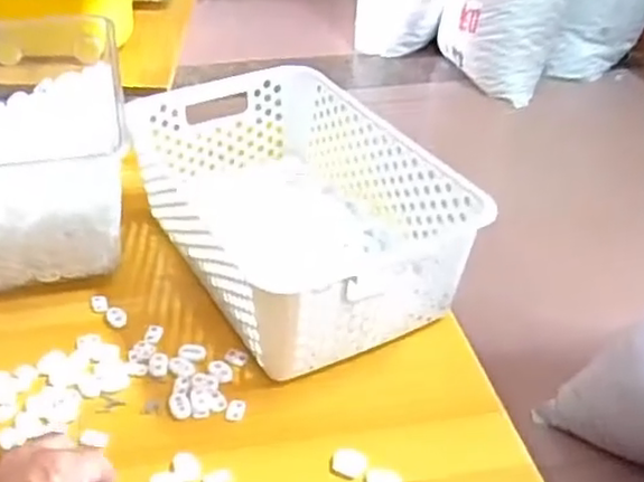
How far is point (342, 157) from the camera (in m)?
0.598
